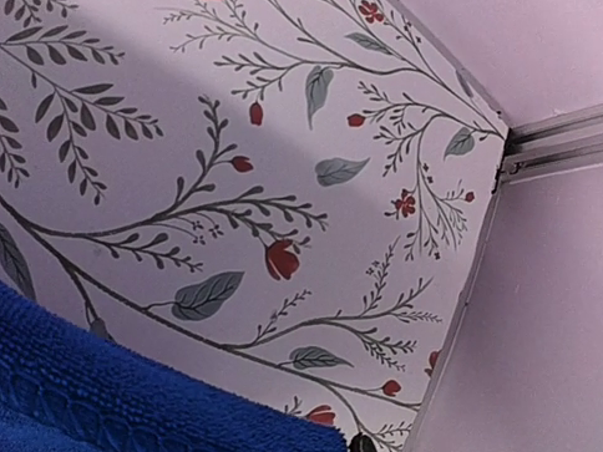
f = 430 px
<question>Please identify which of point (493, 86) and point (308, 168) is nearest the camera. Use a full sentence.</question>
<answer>Between point (493, 86) and point (308, 168), the one more in the foreground is point (308, 168).</answer>
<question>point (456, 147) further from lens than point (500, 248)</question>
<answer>No.</answer>
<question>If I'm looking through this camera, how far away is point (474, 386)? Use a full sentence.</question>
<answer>The scene depth at point (474, 386) is 22.8 cm.</answer>
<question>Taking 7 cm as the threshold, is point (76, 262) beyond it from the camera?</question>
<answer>Yes.</answer>
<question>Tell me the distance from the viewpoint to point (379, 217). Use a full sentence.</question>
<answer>The camera sees point (379, 217) at a depth of 20.1 cm.</answer>
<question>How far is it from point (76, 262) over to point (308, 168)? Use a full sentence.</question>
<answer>In the real scene, point (76, 262) and point (308, 168) are separated by 10.3 cm, point to point.</answer>
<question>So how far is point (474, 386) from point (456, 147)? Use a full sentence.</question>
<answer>As the crow flies, point (474, 386) to point (456, 147) is 14.4 cm.</answer>
